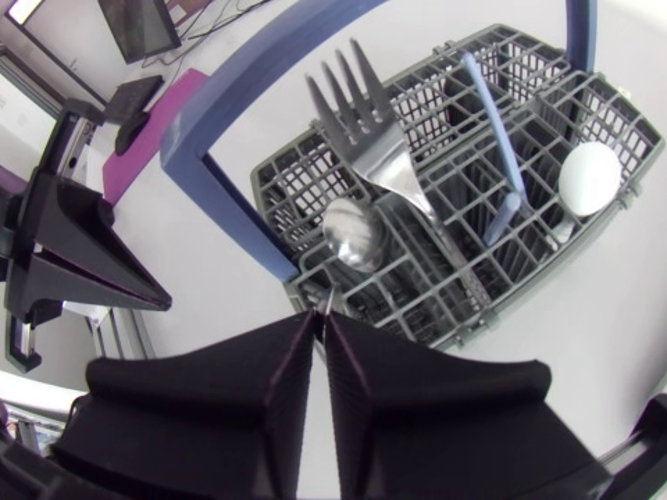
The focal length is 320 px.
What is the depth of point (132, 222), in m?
0.472
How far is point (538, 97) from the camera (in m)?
0.131
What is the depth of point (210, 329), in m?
0.308
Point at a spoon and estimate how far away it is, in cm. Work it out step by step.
Position in the image: (353, 235)
Edge pixels: (331, 201), (378, 266)
Size in the image = sqrt((378 - 331)**2 + (266 - 201)**2) = 80 px
Physical size ~ 3.3 cm
Depth = focal length * physical size / size in the image = 320 * 3.3 / 80 = 13.2 cm
